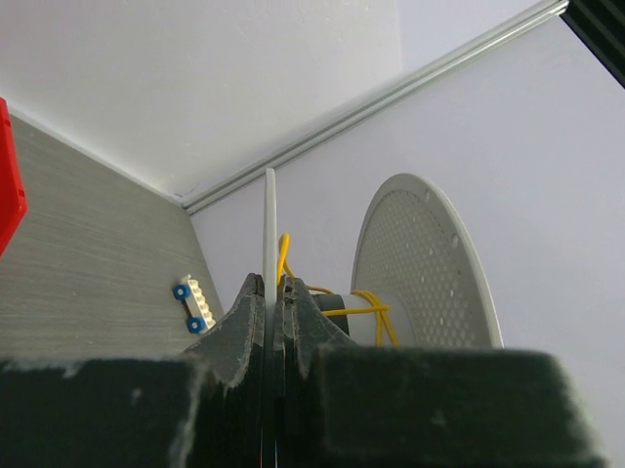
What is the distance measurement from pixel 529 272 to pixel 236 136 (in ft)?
2.09

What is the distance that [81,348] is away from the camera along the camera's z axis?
470 mm

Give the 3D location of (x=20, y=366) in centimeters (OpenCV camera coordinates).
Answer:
(-2.3, 1.1, 3.2)

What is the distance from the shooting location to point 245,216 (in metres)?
1.00

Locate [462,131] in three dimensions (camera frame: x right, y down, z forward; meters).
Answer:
(0.321, -0.222, 0.929)

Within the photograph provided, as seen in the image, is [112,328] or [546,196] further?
[546,196]

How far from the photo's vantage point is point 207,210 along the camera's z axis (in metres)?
1.02

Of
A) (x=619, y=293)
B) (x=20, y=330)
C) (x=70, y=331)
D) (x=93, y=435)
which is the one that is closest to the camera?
(x=93, y=435)

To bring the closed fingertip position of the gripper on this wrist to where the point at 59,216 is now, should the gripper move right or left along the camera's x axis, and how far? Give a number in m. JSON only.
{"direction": "left", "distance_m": 0.328}

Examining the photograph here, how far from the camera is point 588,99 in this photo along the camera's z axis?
88.4 centimetres

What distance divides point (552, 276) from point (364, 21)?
23.01 inches

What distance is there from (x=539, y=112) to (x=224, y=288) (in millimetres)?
772

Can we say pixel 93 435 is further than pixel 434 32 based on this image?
No

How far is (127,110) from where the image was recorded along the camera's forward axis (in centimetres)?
67.9

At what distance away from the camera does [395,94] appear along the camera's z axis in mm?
970

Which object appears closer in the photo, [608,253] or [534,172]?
[608,253]

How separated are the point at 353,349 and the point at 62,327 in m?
0.52

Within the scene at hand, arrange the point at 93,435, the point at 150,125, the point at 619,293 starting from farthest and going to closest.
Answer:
1. the point at 619,293
2. the point at 150,125
3. the point at 93,435

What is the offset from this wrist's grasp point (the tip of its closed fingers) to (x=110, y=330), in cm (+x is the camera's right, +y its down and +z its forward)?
(-25.0, 10.7, 38.3)

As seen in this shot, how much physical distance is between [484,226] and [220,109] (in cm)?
56.9

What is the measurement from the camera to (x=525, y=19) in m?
0.94

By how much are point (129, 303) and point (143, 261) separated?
0.352 feet

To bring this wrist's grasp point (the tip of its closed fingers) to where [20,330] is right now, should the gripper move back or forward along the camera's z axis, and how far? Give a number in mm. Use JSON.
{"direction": "forward", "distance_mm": 256}

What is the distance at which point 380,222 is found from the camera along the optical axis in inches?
9.25

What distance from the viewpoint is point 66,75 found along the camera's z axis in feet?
1.88

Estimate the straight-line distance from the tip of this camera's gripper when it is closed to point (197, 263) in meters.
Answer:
0.79

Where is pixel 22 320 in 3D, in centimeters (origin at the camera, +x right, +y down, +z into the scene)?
(-29.8, 8.9, 41.2)
